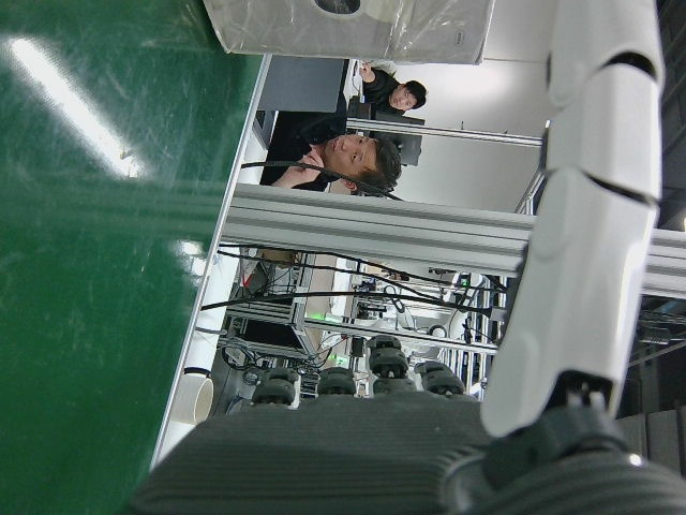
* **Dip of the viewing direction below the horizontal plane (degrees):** 5
